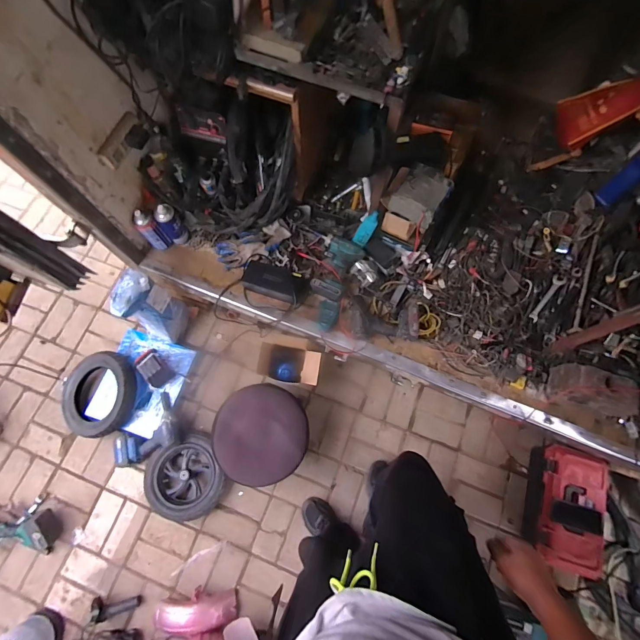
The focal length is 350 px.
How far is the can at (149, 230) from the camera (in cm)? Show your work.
Opposite edges: (135, 210), (163, 250)
True span parallel to the image plane ≈ 16.3 cm
Span in pixels = sqrt((163 - 135)^2 + (250 - 210)^2) = 49 px
Distance = focal length * true span / span in pixels = 350 * 16.3 / 49 = 116.4 cm
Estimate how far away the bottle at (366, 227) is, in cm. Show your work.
Opposite edges: (376, 210), (357, 245)
True span parallel to the image plane ≈ 12.7 cm
Span in pixels = sqrt((376 - 357)^2 + (245 - 210)^2) = 40 px
Distance = focal length * true span / span in pixels = 350 * 12.7 / 40 = 111.1 cm
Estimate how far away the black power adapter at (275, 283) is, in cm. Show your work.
Opposite edges: (243, 271), (308, 293)
True span parallel to the image plane ≈ 22.3 cm
Span in pixels = sqrt((308 - 243)^2 + (293 - 271)^2) = 69 px
Distance = focal length * true span / span in pixels = 350 * 22.3 / 69 = 113.1 cm
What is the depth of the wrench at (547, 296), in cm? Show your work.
Opposite edges: (560, 279), (530, 319)
True span parallel to the image plane ≈ 15.9 cm
Span in pixels = sqrt((560 - 530)^2 + (319 - 279)^2) = 50 px
Distance = focal length * true span / span in pixels = 350 * 15.9 / 50 = 111.3 cm
